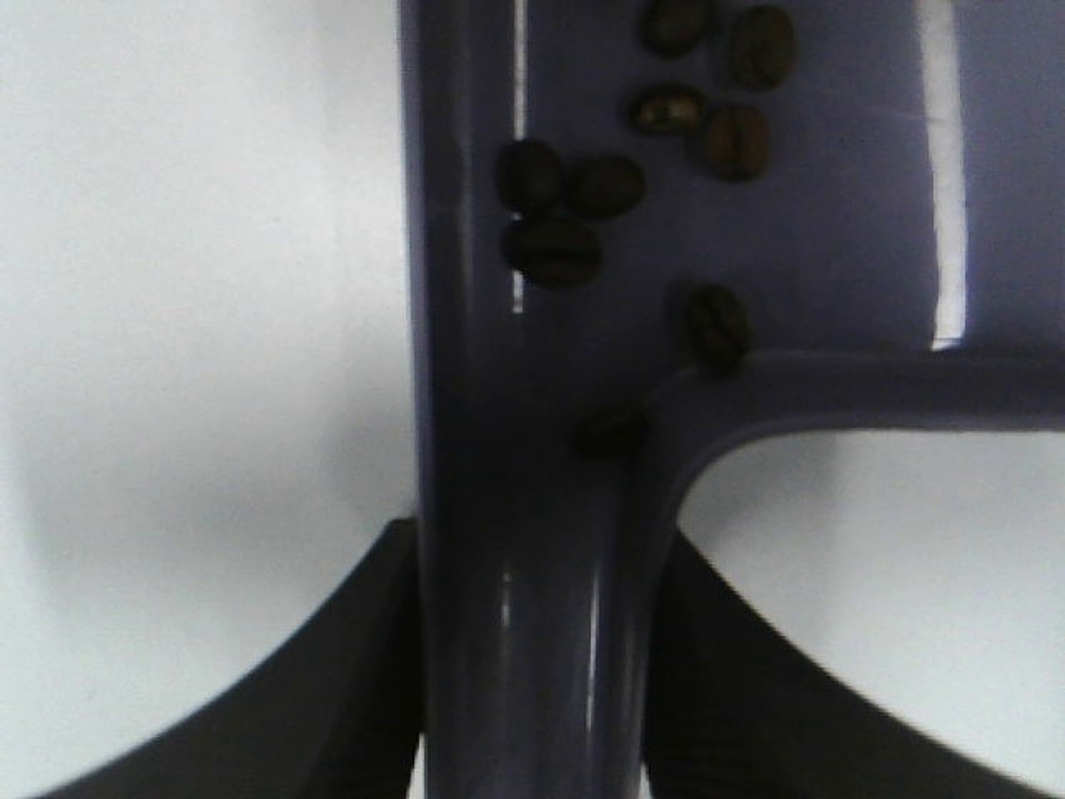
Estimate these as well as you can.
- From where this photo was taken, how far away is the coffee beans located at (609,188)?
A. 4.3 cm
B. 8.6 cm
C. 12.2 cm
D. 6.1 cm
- C
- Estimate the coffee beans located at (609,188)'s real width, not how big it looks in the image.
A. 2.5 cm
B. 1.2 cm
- B
